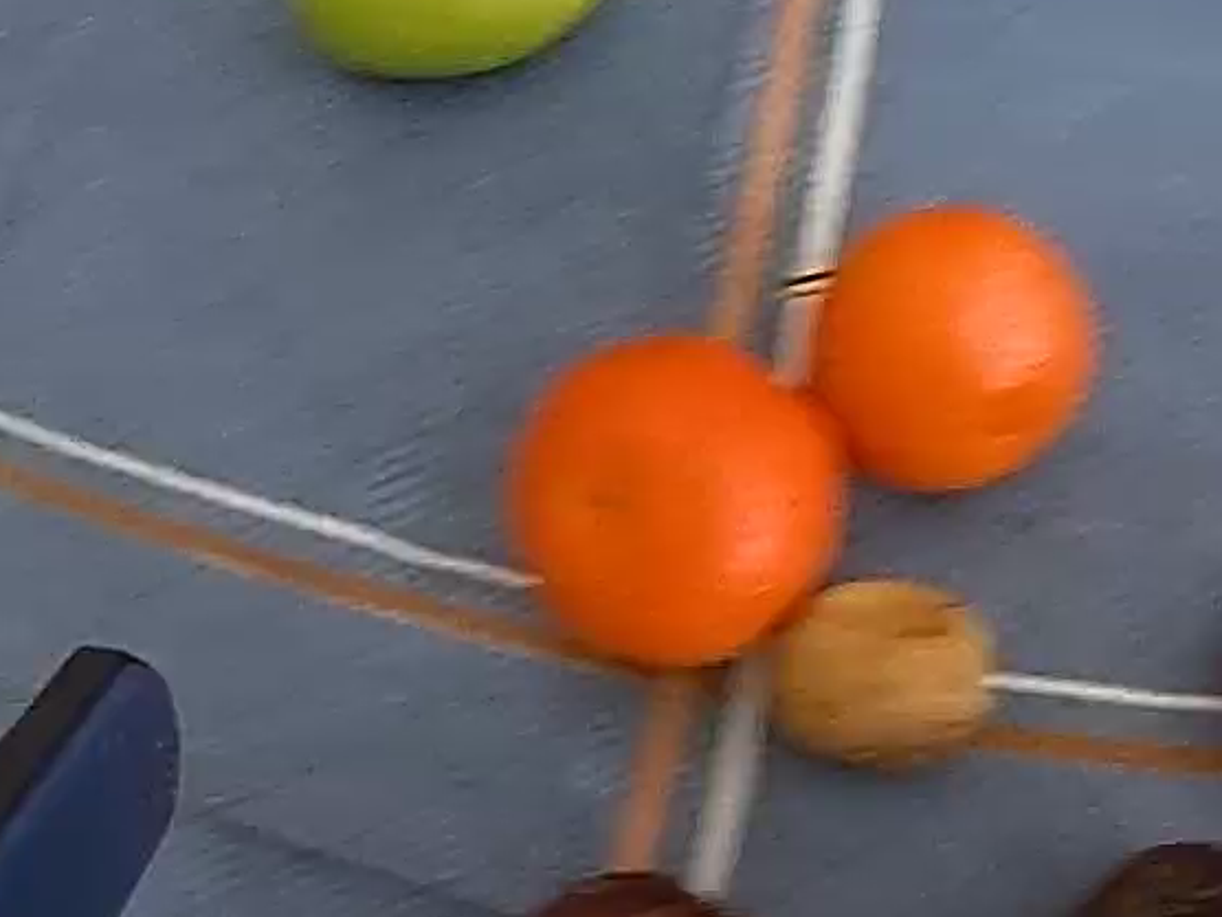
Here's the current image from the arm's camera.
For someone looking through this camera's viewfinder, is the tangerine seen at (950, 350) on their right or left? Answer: right
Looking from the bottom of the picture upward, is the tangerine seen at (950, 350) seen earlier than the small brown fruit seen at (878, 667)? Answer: no
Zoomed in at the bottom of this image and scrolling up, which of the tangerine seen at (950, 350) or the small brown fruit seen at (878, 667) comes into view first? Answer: the small brown fruit
